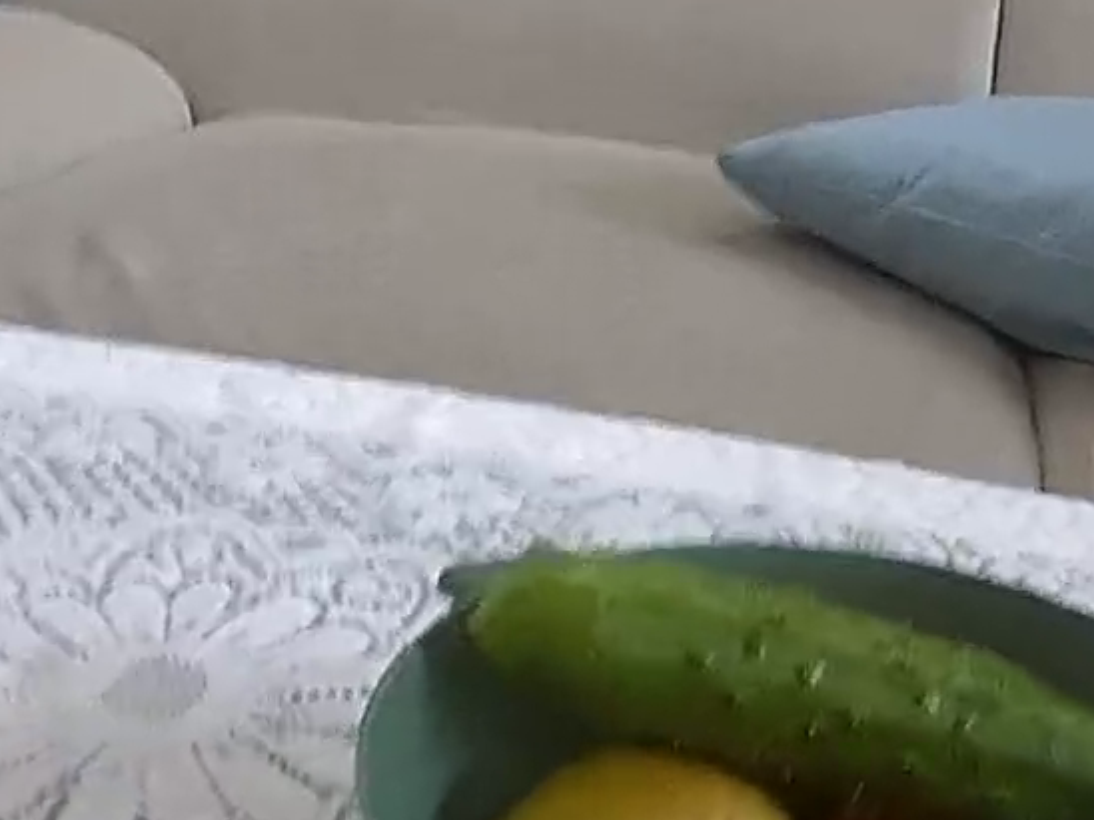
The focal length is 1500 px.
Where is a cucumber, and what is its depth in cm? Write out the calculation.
Location: (859, 715)
Edge pixels: (780, 792), (841, 606)
Size in the image = √((841 − 780)² + (792 − 606)²) = 196 px
Physical size ≈ 4.0 cm
Distance = focal length × physical size / size in the image = 1500 × 4.0 / 196 = 30.6 cm
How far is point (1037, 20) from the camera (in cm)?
120.3
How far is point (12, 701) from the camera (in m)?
0.420
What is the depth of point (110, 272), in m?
0.817
